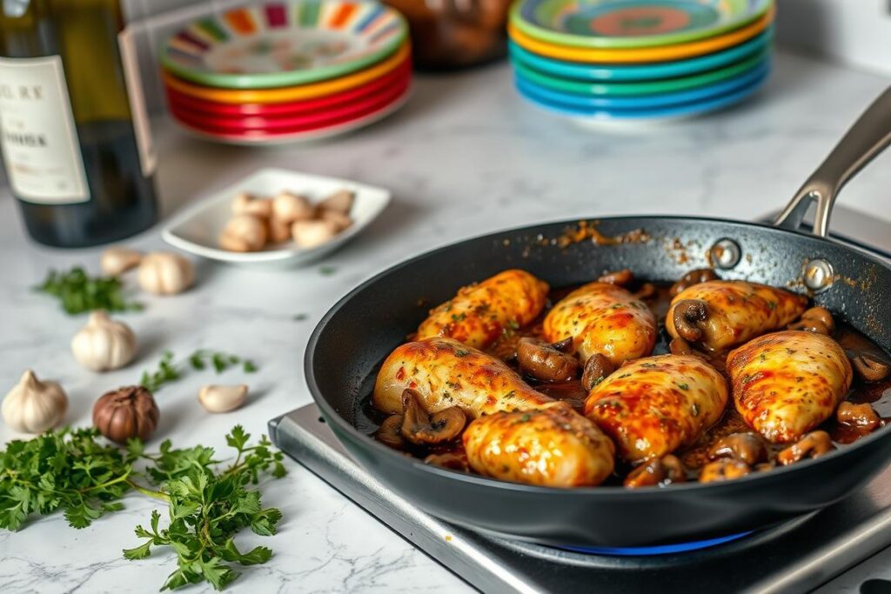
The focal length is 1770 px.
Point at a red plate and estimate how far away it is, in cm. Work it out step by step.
Position in the image: (290, 106)
Opposite edges: (170, 106), (405, 81)
Size in the image = √((405 − 170)² + (106 − 81)²) = 236 px
Physical size ≈ 19.2 cm
Depth = focal length × physical size ÷ size in the image = 1770 × 19.2 ÷ 236 = 144.0 cm
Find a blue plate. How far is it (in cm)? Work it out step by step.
Position in the image: (640, 70)
Opposite edges: (511, 57), (769, 44)
Size in the image = √((769 − 511)² + (57 − 44)²) = 258 px
Physical size ≈ 20.8 cm
Depth = focal length × physical size ÷ size in the image = 1770 × 20.8 ÷ 258 = 142.7 cm
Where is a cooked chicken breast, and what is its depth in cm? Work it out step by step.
Position in the image: (452, 379)
Opposite edges: (378, 372), (550, 399)
Size in the image = √((550 − 378)² + (399 − 372)²) = 174 px
Physical size ≈ 9.9 cm
Depth = focal length × physical size ÷ size in the image = 1770 × 9.9 ÷ 174 = 100.7 cm
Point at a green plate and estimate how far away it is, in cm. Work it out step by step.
Position in the image: (641, 85)
Opposite edges: (519, 73), (767, 61)
Size in the image = √((767 − 519)² + (73 − 61)²) = 248 px
Physical size ≈ 20.0 cm
Depth = focal length × physical size ÷ size in the image = 1770 × 20.0 ÷ 248 = 142.7 cm
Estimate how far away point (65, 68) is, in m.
1.262
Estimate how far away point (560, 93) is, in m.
1.443
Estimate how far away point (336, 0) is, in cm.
157.8
